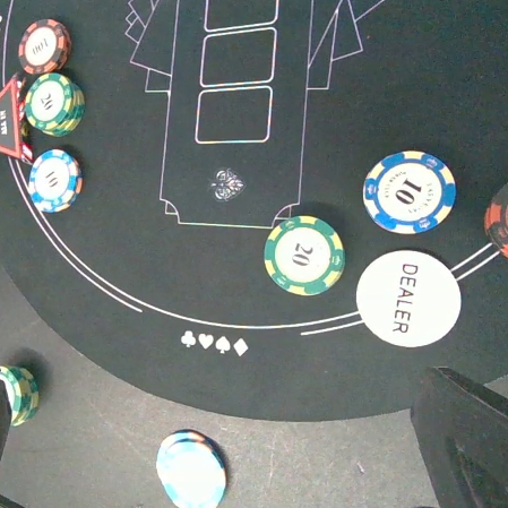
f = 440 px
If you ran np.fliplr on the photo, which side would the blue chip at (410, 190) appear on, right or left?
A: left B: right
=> A
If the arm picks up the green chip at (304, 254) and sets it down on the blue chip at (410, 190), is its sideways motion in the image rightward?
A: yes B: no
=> A
